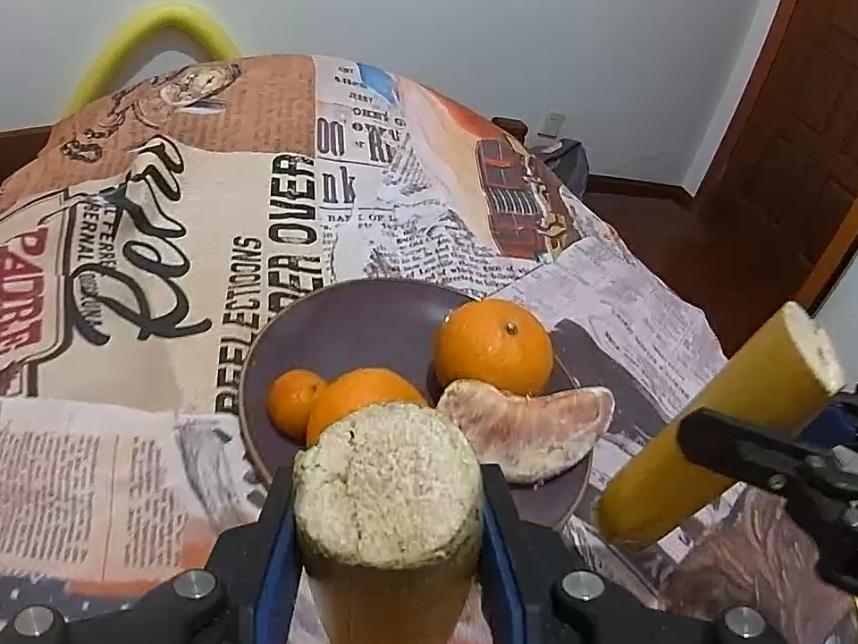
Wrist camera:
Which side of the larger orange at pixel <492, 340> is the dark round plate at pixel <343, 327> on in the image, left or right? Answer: Left
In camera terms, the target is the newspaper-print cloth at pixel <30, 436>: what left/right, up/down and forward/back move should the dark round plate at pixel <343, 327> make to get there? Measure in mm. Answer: Left 147 millimetres / down 55 millimetres / back 103 millimetres
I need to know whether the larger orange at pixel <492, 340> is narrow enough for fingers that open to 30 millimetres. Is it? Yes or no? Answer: No
